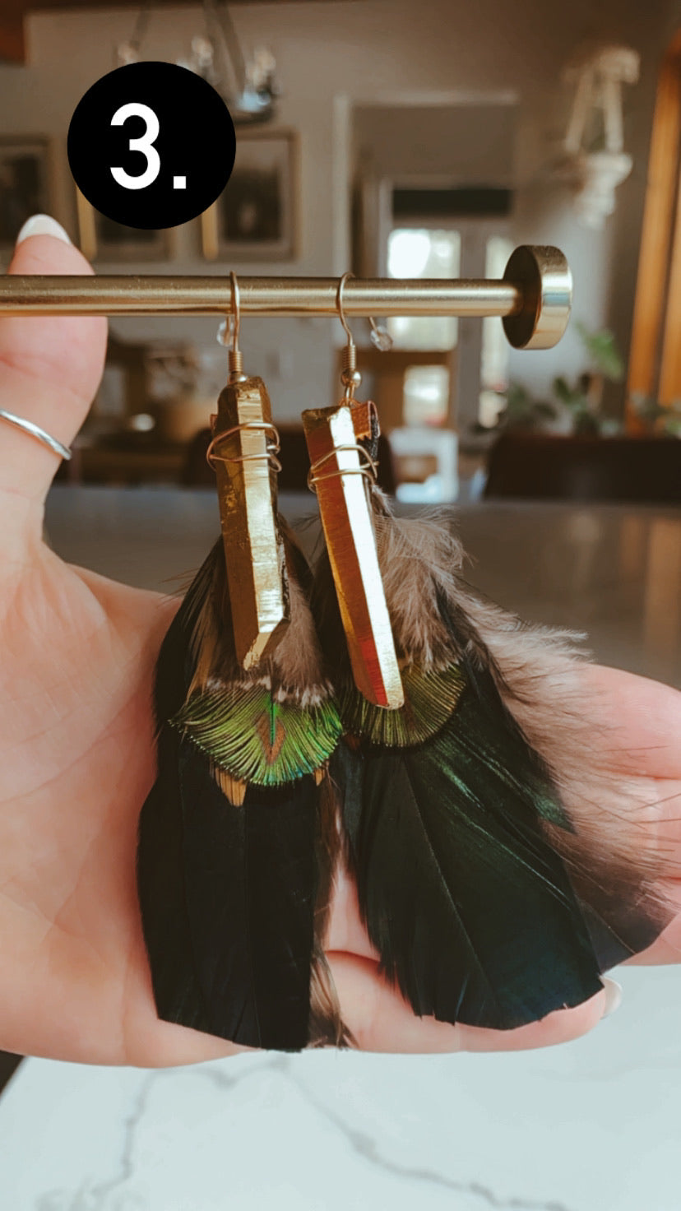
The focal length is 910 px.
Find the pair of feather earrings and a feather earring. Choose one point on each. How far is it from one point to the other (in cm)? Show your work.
Pair of feather earrings: at (368, 770), depth ≈ 14.0 cm
Feather earring: at (240, 774), depth ≈ 13.7 cm
Difference across the image ≈ 1.9 cm
Depth difference = 14.0 − 13.7 = 0.3 cm
Total distance = √(difference across the image² + depth difference²) = √(1.9² + 0.3²) = 1.9 cm
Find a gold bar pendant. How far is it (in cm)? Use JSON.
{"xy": [354, 551], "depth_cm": 12.3}
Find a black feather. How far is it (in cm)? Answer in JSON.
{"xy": [224, 878], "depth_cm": 13.8}
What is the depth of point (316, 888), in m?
0.142
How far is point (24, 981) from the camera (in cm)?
14.3
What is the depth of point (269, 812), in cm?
13.8
